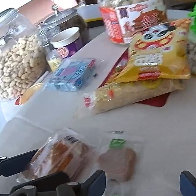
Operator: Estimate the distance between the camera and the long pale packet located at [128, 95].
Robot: Around 22.7 cm.
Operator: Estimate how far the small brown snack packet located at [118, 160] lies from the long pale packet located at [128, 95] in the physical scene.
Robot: 7.7 cm
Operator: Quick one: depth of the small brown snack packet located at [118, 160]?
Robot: Estimated at 18.3 cm.
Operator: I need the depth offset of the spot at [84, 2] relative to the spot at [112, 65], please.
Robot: Roughly 189.9 cm farther from the camera.
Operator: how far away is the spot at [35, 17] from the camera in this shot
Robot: Roughly 194.9 cm.
